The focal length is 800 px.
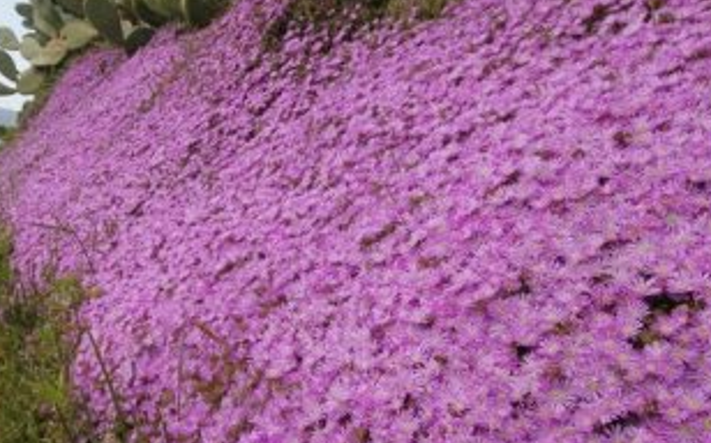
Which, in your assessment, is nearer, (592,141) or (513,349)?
(513,349)

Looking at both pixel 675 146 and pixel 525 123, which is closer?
pixel 675 146

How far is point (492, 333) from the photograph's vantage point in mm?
2313

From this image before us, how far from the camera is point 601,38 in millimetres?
3801

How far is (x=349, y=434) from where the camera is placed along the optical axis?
7.56 ft

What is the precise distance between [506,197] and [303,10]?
3765mm

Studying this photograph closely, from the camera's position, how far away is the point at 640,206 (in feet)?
8.27

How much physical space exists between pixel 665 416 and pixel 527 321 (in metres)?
0.44

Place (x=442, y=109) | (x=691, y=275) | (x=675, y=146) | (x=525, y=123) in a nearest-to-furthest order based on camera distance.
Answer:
(x=691, y=275)
(x=675, y=146)
(x=525, y=123)
(x=442, y=109)

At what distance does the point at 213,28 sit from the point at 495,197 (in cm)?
531

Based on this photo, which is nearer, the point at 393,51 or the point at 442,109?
the point at 442,109

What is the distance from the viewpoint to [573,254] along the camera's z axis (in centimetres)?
243

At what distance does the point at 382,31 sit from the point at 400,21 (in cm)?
13

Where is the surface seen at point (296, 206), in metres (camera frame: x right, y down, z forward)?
(-0.28, -0.07, 3.68)

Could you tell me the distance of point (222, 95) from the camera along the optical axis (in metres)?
6.03

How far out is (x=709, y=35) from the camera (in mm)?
3337

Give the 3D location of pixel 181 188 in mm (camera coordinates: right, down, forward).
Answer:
(-1115, -214, 4990)

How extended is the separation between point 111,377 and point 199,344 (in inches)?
18.3

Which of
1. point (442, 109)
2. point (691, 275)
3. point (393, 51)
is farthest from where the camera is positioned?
point (393, 51)

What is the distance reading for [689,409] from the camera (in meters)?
1.96

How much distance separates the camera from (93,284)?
13.9 feet

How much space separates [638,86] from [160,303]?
2.09 m

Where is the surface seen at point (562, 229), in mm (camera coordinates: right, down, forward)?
(613, 25, 2573)
